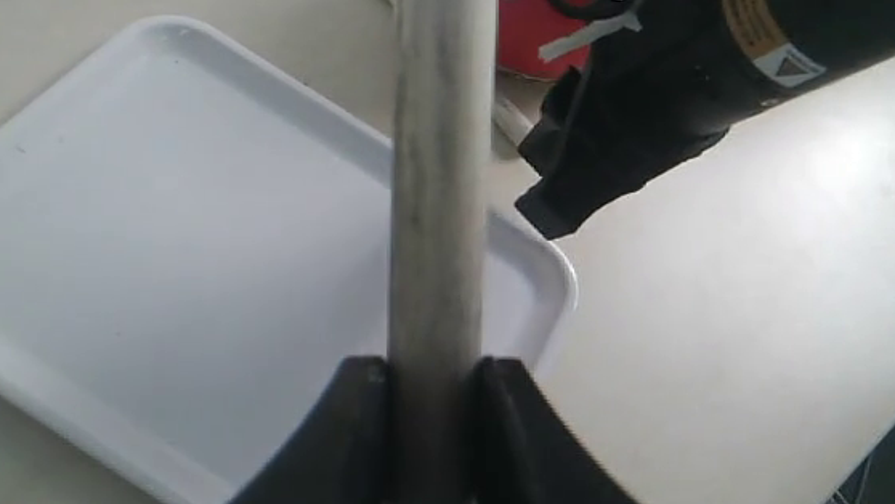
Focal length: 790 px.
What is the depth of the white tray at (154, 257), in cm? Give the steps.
Physical size ~ 19.4 cm
Edge pixels: (50, 425), (283, 75)
Size in pixels = sqrt((283 - 50)**2 + (425 - 75)**2) = 420 px
Depth = focal length * physical size / size in pixels = 790 * 19.4 / 420 = 36.5 cm
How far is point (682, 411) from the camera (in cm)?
37.7
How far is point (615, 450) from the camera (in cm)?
35.9
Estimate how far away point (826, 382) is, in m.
0.408
